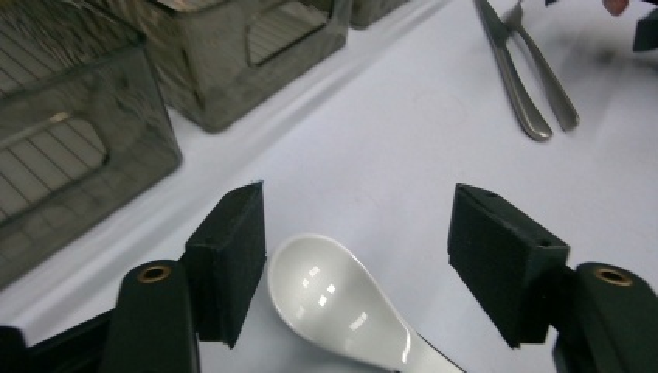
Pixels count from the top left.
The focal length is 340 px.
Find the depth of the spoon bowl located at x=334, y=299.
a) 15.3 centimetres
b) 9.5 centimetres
a)
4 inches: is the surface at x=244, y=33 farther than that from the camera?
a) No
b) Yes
b)
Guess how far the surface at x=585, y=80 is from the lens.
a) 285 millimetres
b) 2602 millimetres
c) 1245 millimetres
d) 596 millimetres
a)
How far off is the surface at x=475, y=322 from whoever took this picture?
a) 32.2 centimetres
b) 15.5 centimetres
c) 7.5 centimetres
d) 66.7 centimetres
b)
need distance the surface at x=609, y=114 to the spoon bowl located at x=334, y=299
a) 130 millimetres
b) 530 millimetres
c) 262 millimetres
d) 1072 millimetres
c)
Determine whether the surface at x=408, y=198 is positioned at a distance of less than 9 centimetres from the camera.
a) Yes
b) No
b)
